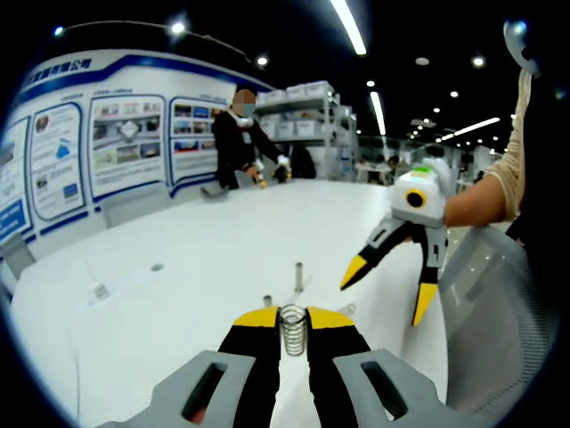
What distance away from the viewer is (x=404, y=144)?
16.662 feet

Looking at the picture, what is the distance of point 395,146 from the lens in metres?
5.220

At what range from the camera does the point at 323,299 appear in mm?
301

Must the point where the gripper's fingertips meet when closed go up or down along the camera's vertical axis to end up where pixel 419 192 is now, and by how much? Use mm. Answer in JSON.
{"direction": "up", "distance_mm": 89}

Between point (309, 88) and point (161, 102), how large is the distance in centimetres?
187.9

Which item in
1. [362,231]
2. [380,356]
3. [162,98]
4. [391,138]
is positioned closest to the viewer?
[380,356]

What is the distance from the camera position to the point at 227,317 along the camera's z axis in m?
0.258

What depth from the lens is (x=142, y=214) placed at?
0.782m

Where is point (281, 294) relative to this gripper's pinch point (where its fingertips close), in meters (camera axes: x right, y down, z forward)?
(-0.014, 0.076, 0.201)

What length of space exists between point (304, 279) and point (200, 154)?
2.366 m

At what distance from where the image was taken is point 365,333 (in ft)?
0.722

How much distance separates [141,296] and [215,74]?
2.903m

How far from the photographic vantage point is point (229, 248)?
48.7 cm

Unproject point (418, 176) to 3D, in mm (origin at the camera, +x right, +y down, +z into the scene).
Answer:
(156, -50, 184)

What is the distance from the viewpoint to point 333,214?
75.7cm

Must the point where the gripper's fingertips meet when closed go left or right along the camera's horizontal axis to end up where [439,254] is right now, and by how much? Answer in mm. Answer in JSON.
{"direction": "right", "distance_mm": 178}

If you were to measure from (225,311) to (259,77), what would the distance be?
12.253ft

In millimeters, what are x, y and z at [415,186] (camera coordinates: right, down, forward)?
(147, -36, 180)

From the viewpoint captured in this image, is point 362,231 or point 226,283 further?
point 362,231

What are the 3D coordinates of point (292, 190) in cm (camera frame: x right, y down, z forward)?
(3.2, -19.3, 129.2)

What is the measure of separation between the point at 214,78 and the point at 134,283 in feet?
9.170

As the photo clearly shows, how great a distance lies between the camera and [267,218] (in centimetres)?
71.4

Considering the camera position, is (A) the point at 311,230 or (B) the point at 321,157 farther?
(B) the point at 321,157

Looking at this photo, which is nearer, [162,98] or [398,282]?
[398,282]

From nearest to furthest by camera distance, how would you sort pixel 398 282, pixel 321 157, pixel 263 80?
1. pixel 398 282
2. pixel 321 157
3. pixel 263 80

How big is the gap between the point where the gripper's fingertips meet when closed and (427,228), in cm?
19.9

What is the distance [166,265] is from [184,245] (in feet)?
0.369
